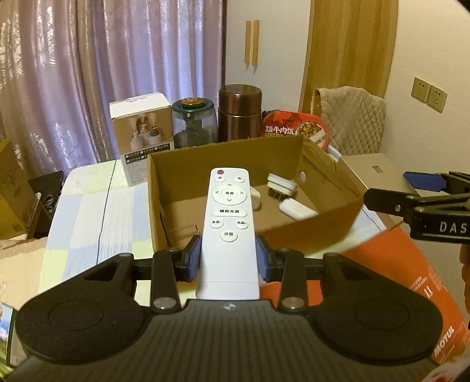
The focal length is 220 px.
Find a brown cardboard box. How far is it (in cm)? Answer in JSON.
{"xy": [178, 174], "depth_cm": 41.7}
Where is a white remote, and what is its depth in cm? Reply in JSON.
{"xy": [227, 275], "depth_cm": 12.6}
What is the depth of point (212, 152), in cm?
41.0
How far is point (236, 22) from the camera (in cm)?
90.9
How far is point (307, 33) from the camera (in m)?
0.520
